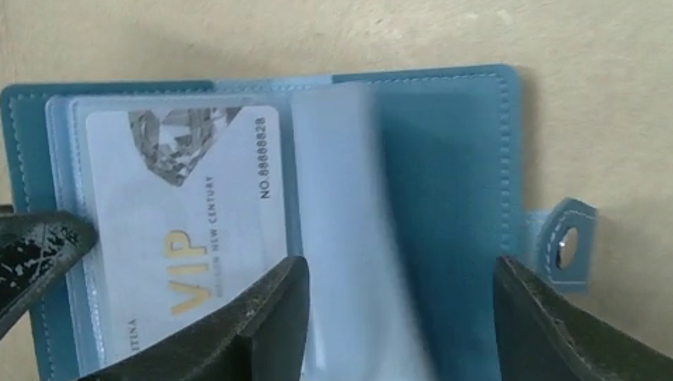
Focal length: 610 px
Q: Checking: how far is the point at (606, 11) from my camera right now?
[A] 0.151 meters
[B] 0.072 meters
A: [A] 0.151 meters
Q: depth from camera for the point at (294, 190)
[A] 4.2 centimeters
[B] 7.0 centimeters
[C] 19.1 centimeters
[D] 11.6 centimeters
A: [C] 19.1 centimeters
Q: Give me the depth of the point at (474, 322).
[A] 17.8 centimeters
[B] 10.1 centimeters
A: [A] 17.8 centimeters
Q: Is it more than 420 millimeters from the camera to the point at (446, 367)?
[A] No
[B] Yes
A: [A] No
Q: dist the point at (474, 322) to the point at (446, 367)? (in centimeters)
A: 1.8 centimeters
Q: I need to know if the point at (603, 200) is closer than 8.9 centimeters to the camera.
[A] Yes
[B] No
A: [B] No
